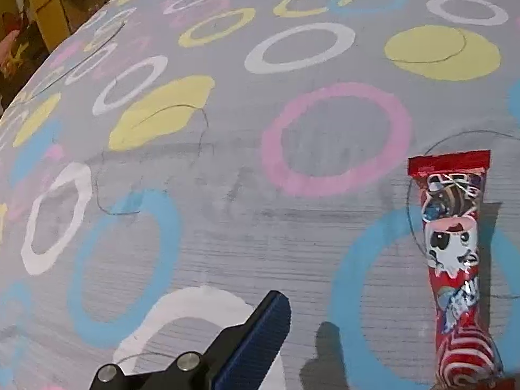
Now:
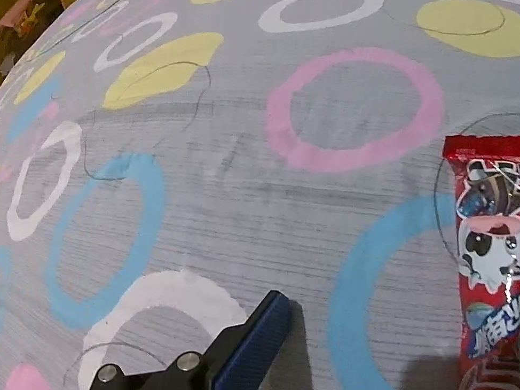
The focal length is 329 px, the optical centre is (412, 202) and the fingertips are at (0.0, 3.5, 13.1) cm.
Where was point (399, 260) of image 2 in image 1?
[382, 262]
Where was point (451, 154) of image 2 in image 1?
[415, 172]
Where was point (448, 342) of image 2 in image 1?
[427, 324]
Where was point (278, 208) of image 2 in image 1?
[280, 228]
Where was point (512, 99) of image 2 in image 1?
[473, 117]
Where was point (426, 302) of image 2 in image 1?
[406, 293]
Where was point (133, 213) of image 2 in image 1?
[151, 242]
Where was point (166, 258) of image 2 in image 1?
[186, 277]
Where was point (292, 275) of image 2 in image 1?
[297, 282]
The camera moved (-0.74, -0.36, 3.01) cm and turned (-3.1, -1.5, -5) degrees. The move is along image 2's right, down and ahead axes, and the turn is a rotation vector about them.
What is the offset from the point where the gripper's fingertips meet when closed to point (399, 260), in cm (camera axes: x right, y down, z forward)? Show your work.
In image 1: (382, 262)
Lens distortion: small
Corrected for the turn = (382, 262) rotated by (3.1, 1.5, 5) degrees = (387, 241)
Disparity in y = 241 − 260 = -19 px
Pixels from centre = 241 − 202 = 39 px
Depth = (focal length × move down − pixels from centre × move ahead) ÷ disparity = (329 × (-0.36) − 39 × 3.01) ÷ (-19) = (-118.44 − 117.39) ÷ (-19) = -235.83 ÷ (-19) = 12.4 cm
Right of the camera = (x − centre x) × depth ÷ focal length = (399 − 412) × 12.4 ÷ 329 = -0.5 cm
Down from the camera = (y − centre y) × depth ÷ focal length = (260 − 202) × 12.4 ÷ 329 = 2.2 cm
Offset = (right, down, depth) − fingertips = (-0.5, 2.2, 12.4) − (0.0, 3.5, 13.1) = (-0.5, -1.3, -0.7) cm
If I closed now, would that point be between the fingertips? maybe
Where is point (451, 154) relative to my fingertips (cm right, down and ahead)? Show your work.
In image 1: (415, 172)
Lens distortion: small
Corrected for the turn = (415, 172) rotated by (3.1, 1.5, 5) degrees = (427, 155)
Disparity in x = 427 − 451 = -24 px
Pixels from centre = 427 − 412 = 15 px
Depth = (focal length × move right − pixels from centre × move ahead) ÷ disparity = (329 × (-0.74) − 15 × 3.01) ÷ (-24) = (-243.46 − 45.15) ÷ (-24) = -288.61 ÷ (-24) = 12.0 cm
Right of the camera = (x − centre x) × depth ÷ focal length = (451 − 412) × 12.0 ÷ 329 = 1.4 cm
Down from the camera = (y − centre y) × depth ÷ focal length = (154 − 202) × 12.0 ÷ 329 = -1.8 cm
Offset = (right, down, depth) − fingertips = (1.4, -1.8, 12.0) − (0.0, 3.5, 13.1) = (1.4, -5.3, -1.1) cm
If I closed now, would that point be between the fingertips? no
